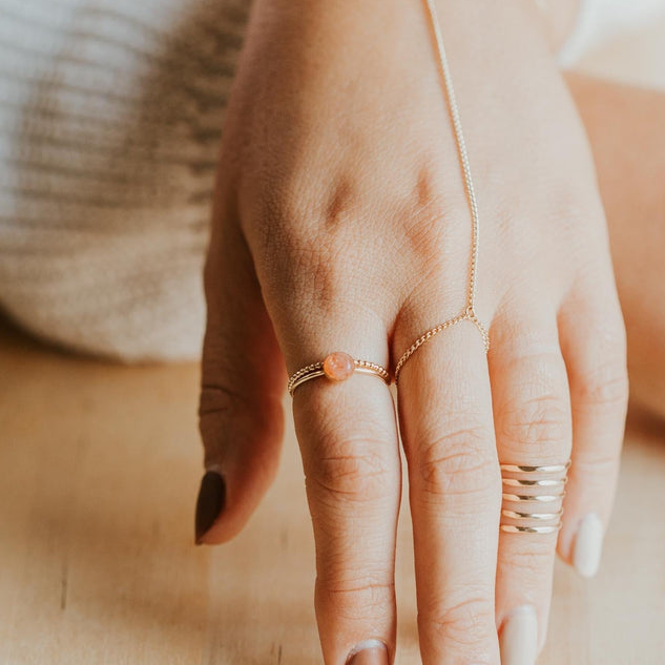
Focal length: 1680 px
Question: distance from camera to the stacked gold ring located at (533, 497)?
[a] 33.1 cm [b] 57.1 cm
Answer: a

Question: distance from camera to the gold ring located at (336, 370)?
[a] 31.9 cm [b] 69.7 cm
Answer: a

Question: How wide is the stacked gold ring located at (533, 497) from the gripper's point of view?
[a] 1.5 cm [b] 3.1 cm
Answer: a

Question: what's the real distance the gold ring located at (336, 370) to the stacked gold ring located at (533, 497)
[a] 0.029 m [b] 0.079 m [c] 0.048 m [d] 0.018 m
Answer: c

